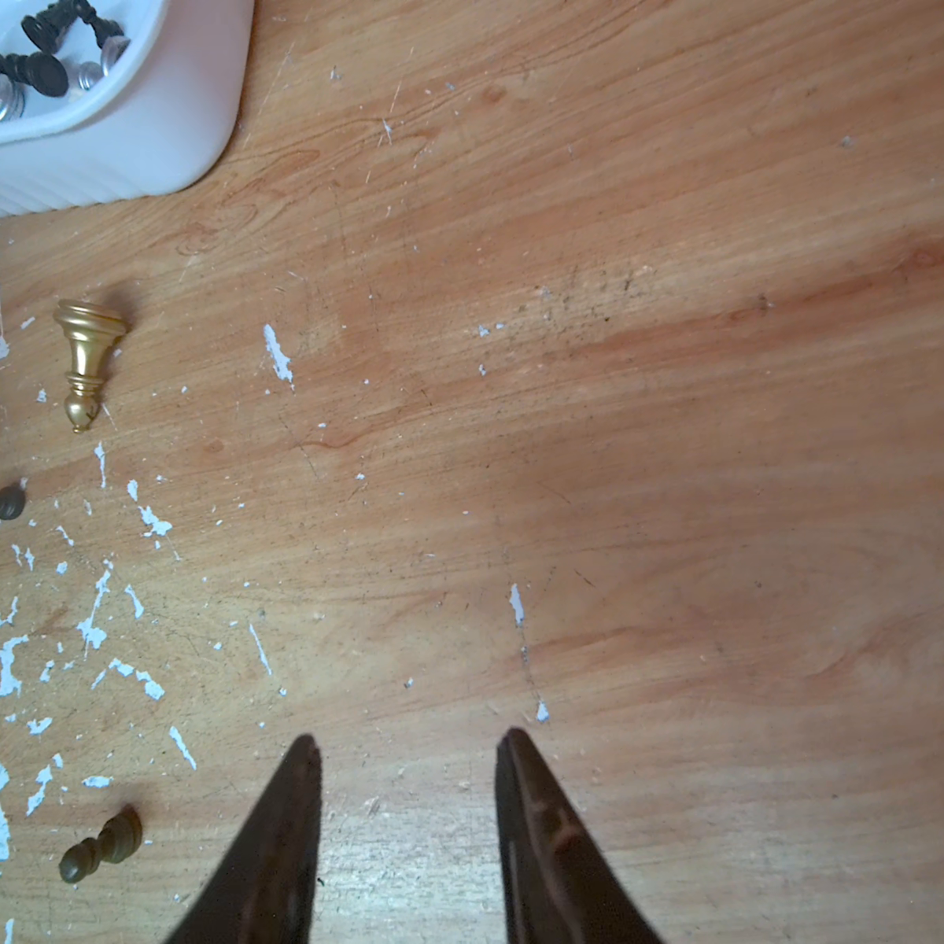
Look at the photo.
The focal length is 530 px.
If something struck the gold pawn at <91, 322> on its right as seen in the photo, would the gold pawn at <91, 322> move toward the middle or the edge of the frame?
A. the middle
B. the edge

B

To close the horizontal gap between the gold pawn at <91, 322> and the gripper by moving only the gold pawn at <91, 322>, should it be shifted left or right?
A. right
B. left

A

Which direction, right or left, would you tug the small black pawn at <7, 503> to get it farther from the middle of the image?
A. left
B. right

A

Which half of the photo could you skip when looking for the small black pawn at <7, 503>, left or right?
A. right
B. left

A

